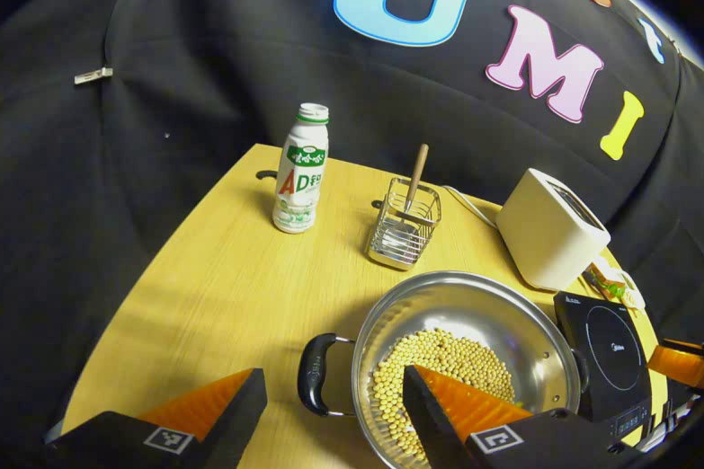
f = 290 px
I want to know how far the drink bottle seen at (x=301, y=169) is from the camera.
roughly 35 cm
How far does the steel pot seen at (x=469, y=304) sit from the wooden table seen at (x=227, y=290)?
roughly 28 cm
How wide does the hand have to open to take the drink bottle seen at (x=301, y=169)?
roughly 6 cm
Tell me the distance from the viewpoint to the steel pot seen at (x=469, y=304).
roughly 31 cm
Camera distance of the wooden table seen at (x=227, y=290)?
roughly 31 cm
